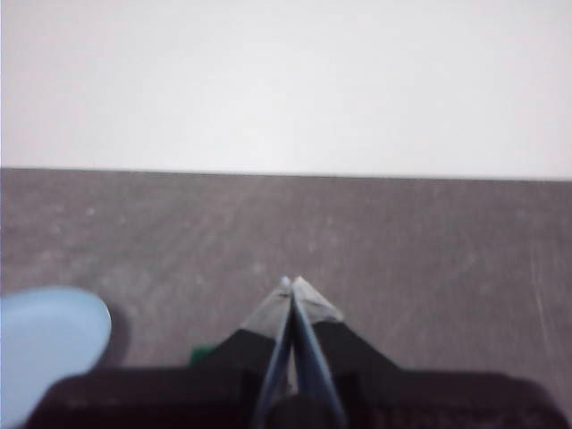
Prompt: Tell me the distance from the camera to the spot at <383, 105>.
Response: 73.2 centimetres

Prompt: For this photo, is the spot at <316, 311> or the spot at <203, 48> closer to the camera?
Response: the spot at <316, 311>

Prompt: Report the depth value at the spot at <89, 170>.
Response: 90.0 centimetres

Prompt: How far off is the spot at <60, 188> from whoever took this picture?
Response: 81.2 centimetres

